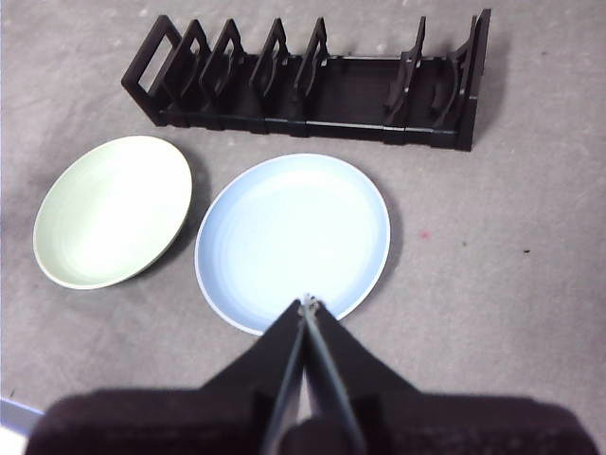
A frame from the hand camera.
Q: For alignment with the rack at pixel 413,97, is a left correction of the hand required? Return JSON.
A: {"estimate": false}
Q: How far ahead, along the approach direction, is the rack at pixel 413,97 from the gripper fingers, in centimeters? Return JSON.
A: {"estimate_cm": 39.8}
